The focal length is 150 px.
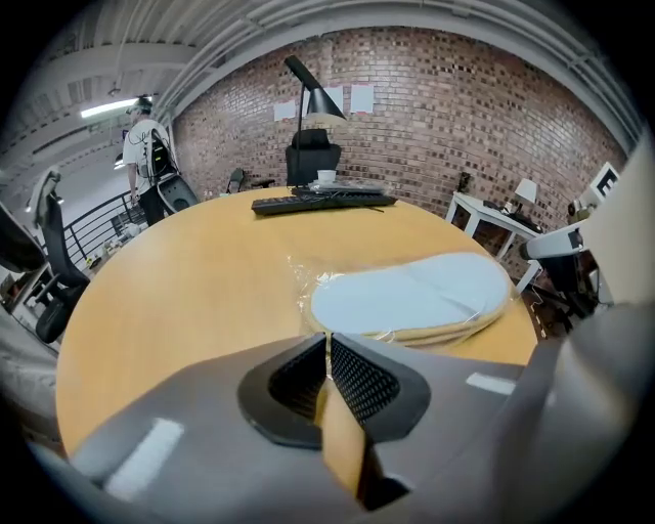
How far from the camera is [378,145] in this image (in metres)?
1.25

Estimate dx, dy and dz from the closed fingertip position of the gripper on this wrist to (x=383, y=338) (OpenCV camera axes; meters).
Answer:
(0.038, 0.010, 0.004)

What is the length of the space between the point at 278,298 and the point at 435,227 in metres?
0.41

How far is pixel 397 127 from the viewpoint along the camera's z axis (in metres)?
1.08

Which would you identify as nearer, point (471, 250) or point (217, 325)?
point (217, 325)

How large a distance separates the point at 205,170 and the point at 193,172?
59.7 centimetres

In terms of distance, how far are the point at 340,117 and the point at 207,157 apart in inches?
129.35

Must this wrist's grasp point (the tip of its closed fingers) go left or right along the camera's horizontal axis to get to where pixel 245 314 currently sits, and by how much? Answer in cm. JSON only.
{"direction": "left", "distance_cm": 9.2}

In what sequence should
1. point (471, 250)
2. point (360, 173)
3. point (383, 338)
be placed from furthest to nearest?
1. point (360, 173)
2. point (471, 250)
3. point (383, 338)

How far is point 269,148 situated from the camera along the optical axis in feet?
5.56

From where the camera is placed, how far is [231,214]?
1.269ft

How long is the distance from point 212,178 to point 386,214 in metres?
3.48

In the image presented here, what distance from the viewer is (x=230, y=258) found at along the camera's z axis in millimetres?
218

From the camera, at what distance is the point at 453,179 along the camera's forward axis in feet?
3.66

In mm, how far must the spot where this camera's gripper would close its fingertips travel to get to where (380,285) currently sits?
70

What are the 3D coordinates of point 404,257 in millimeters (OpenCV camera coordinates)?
(126, -5, 234)

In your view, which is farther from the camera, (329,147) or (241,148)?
(241,148)

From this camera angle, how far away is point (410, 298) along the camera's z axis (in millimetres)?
139

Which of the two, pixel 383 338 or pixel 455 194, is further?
pixel 455 194

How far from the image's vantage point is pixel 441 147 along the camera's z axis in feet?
3.35

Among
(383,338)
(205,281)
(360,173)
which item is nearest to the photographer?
(383,338)

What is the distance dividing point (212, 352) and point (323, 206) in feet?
1.23

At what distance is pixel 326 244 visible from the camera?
259mm

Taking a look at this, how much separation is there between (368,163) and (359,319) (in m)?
1.67

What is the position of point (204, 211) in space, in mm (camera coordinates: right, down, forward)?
(-426, -170, 437)

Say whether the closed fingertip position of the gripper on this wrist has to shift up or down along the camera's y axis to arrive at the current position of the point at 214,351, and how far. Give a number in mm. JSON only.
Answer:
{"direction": "down", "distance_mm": 28}

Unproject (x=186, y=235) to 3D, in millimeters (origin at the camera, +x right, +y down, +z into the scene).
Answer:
(-332, -58, 288)
